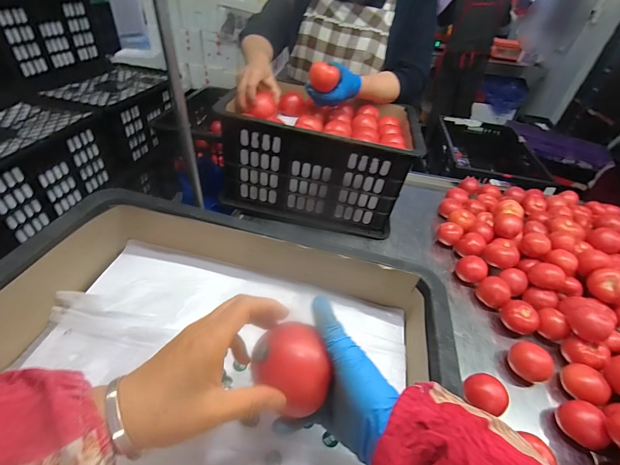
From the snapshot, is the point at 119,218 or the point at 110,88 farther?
the point at 110,88

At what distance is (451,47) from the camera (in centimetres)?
233.3

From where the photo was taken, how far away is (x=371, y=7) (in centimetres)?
81.7

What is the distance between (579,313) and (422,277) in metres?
0.436

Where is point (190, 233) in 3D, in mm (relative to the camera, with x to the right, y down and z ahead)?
(-195, 1, 507)

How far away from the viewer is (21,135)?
0.841 metres

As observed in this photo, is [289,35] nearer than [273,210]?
No

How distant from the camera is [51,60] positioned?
110.5 cm

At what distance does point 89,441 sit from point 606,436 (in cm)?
67.9

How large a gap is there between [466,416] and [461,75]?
9.152 ft

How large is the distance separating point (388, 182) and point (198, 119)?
1.009 m

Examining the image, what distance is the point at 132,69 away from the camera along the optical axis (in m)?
1.329

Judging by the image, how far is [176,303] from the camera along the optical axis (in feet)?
1.346

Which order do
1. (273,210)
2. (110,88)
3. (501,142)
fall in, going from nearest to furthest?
(273,210) < (110,88) < (501,142)

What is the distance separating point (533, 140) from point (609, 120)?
1.519 ft

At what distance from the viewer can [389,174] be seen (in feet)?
2.385

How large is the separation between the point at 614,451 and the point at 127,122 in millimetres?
1493

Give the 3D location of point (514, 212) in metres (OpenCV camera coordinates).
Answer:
(0.545, -0.054, 0.828)

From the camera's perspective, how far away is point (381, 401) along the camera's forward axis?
0.769ft

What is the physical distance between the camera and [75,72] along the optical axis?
120.5 cm

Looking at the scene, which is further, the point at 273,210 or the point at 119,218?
the point at 273,210

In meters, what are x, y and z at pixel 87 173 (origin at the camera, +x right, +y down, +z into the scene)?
(-0.718, -0.189, 1.004)

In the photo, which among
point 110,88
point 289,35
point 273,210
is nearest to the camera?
point 273,210
